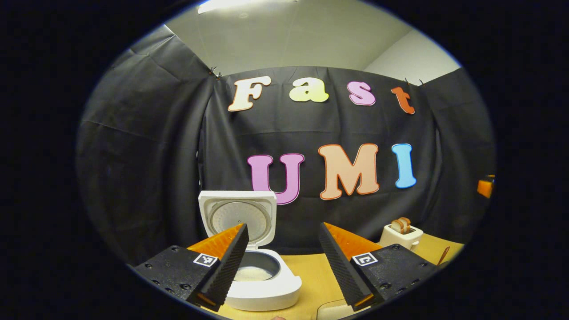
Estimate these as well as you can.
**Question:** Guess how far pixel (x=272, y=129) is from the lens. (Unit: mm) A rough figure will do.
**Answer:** 767 mm

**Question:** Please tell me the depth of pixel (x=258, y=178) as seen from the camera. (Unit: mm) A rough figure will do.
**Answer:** 750 mm

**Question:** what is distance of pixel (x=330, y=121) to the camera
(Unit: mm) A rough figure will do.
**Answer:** 735 mm

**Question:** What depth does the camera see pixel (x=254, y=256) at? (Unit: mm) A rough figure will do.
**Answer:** 376 mm

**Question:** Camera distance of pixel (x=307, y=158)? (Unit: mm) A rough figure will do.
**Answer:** 724 mm

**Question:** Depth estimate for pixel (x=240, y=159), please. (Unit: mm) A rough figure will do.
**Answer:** 777 mm

